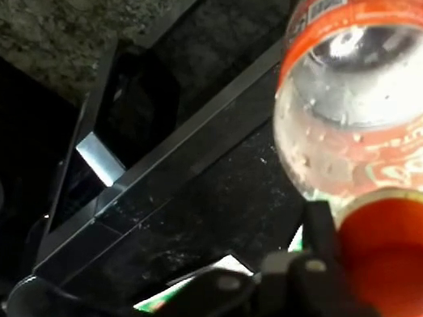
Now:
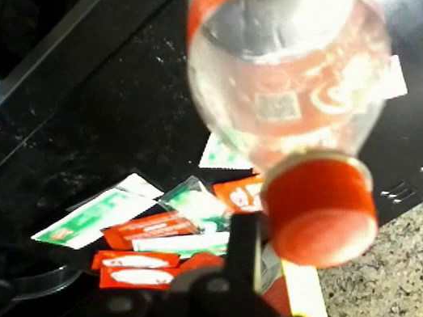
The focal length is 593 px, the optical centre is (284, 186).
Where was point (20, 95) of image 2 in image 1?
[142, 185]
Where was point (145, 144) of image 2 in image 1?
[242, 230]
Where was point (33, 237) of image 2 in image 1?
[135, 306]
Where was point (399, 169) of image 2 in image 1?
out of view
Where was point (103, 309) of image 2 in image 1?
on the gripper
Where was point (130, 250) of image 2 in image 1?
out of view
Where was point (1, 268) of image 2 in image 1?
out of view
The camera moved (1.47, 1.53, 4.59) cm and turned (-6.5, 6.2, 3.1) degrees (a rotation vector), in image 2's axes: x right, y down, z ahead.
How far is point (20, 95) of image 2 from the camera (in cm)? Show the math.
In image 1: (142, 185)
Lens distortion: small
Corrected for the turn = (142, 185) rotated by (6.5, -6.2, -3.1) degrees = (69, 126)
Shift in x = 69 - 20 = 49 px
Pixels from centre = 69 - 284 = -215 px
Depth = (focal length × move right - pixels from centre × move ahead) / shift = (593 × 1.47 - (-215) × 4.59) / 49 = (871.71 - (-986.85)) / 49 = 1858.56 / 49 = 37.9 cm
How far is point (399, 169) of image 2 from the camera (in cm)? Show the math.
In image 1: out of view, so can't triangulate
Depth by eye ≈ 49.9 cm
